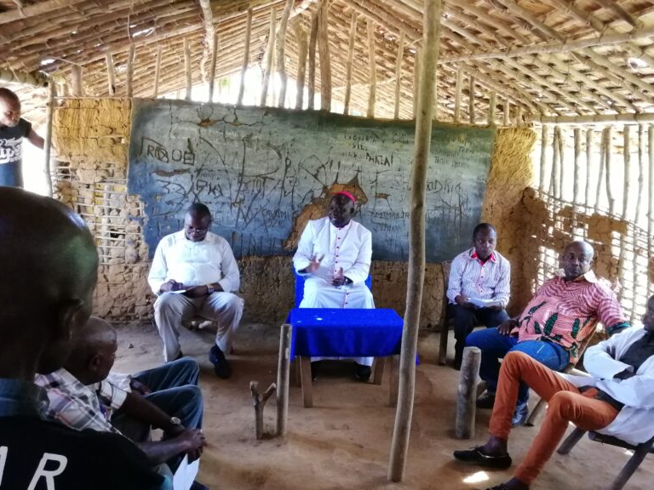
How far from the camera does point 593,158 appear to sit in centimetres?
607

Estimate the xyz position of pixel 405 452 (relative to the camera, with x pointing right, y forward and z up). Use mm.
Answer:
(490, 3361, -1286)

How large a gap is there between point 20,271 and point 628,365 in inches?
137

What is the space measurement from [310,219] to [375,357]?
204 cm

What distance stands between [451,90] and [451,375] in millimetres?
3740

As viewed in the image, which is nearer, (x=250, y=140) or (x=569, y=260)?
(x=569, y=260)

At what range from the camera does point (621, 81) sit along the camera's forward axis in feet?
15.2

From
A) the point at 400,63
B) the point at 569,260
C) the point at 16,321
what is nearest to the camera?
the point at 16,321

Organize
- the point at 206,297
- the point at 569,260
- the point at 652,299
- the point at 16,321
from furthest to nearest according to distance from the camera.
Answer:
the point at 206,297 → the point at 569,260 → the point at 652,299 → the point at 16,321

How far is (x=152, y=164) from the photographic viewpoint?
5994 millimetres

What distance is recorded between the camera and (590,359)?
362cm

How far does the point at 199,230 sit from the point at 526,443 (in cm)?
344

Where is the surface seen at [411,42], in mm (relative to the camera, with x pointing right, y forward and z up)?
(1008, 6424, 2398)

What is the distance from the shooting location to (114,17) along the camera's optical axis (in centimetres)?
501

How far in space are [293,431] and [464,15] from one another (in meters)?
4.01

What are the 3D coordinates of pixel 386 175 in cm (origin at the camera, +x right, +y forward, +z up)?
(70, 643, 82)

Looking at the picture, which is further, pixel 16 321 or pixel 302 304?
pixel 302 304

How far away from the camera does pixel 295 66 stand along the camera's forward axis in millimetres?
11372

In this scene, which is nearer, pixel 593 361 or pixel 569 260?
pixel 593 361

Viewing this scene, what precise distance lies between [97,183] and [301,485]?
13.3 ft

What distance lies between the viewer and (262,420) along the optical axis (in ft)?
13.1

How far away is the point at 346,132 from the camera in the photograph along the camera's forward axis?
20.6ft

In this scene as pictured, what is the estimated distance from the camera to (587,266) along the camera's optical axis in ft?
14.0
